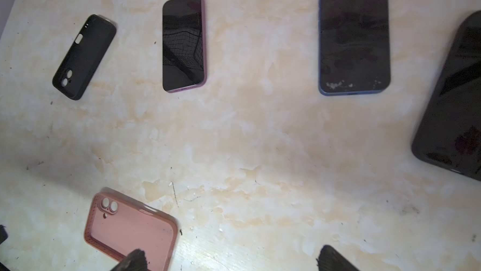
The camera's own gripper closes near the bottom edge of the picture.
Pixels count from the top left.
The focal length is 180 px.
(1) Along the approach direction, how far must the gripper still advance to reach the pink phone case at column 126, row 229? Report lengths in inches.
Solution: 5.2 in
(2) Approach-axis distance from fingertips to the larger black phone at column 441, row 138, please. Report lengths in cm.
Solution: 9.9 cm
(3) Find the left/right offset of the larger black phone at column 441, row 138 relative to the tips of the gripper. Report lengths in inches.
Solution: 8.1 in to the right
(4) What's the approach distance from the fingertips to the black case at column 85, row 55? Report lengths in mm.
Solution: 325 mm
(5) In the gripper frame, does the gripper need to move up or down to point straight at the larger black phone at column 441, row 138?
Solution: up
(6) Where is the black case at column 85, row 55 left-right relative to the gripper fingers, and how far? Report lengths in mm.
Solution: 270 mm to the left
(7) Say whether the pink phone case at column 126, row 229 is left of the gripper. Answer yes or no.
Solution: yes
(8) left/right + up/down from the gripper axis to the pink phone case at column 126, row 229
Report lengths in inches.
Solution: 6.0 in to the left, then 5.0 in down
